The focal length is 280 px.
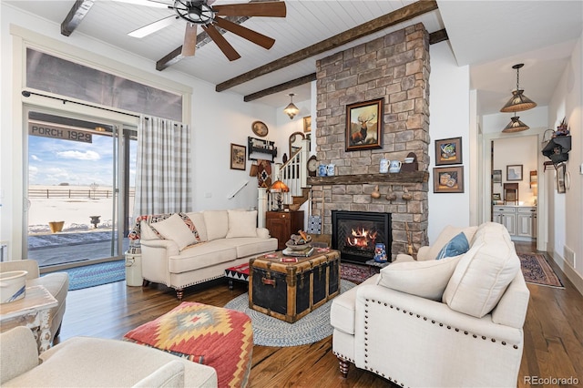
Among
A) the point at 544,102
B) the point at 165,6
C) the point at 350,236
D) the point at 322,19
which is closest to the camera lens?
the point at 165,6

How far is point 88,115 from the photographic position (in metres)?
4.33

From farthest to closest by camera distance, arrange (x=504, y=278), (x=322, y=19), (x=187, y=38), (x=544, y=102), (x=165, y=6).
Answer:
(x=544, y=102) > (x=322, y=19) > (x=187, y=38) > (x=165, y=6) > (x=504, y=278)

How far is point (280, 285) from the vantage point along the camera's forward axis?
250cm

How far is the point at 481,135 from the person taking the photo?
20.5 ft

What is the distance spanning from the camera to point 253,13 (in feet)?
8.49

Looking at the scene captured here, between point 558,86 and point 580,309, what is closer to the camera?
point 580,309

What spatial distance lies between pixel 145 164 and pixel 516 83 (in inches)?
255

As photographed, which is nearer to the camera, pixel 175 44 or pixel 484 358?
pixel 484 358

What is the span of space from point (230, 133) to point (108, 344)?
5.54m

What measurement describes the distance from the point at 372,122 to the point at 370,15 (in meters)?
1.44

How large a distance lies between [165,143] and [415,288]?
4826 mm

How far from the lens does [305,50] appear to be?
454cm

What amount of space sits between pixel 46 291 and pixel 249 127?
18.3 ft

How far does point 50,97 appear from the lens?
3.90 meters

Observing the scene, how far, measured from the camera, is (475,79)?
461 cm

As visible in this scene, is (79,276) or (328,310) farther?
(79,276)

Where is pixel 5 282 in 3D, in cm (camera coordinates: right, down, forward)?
(-141, 44, 138)

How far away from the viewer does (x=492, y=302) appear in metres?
1.28

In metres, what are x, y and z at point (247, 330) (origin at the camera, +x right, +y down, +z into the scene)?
(-0.25, 0.76, 1.56)

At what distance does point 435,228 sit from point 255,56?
4026 millimetres

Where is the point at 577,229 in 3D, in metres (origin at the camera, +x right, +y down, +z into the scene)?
(3.48, 0.44, 3.41)

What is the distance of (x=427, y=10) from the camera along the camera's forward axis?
3.37 metres
